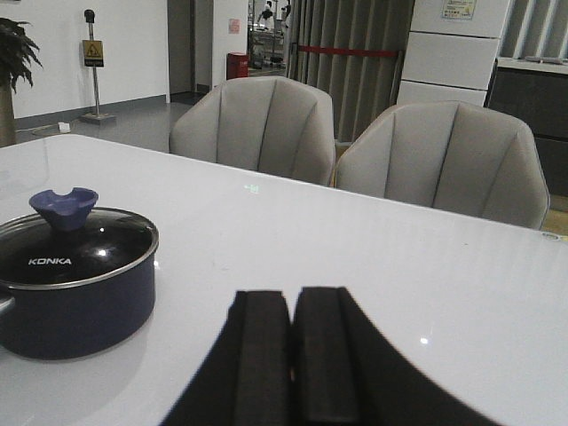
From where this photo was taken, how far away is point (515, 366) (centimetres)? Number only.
46.8
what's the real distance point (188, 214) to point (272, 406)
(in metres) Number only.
0.694
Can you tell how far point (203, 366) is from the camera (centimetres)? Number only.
8.9
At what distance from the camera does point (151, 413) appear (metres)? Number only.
0.374
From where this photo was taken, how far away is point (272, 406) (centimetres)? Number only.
7.7
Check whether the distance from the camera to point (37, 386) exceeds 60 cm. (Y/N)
N.
